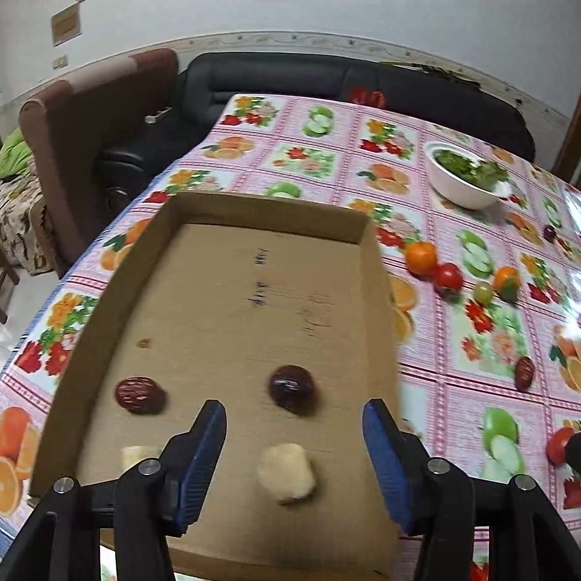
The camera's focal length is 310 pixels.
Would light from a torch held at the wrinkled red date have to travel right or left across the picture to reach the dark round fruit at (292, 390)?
right
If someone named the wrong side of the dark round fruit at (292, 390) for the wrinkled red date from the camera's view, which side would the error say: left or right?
right
